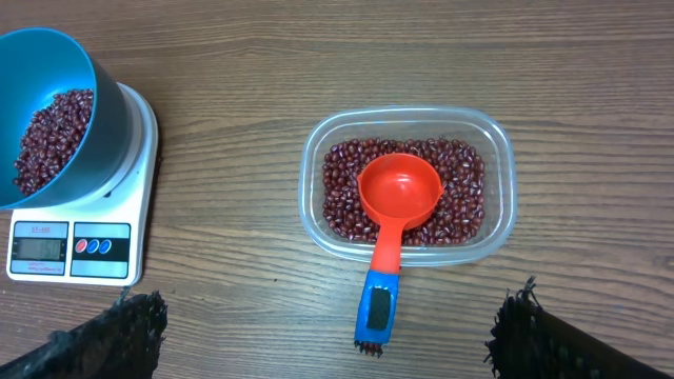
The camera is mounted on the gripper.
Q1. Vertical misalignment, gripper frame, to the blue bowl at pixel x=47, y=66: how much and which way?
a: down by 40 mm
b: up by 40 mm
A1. b

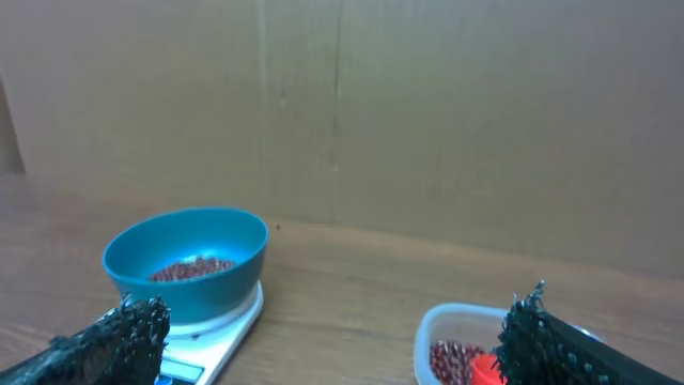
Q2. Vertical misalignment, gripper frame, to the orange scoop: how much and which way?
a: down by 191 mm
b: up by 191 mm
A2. a

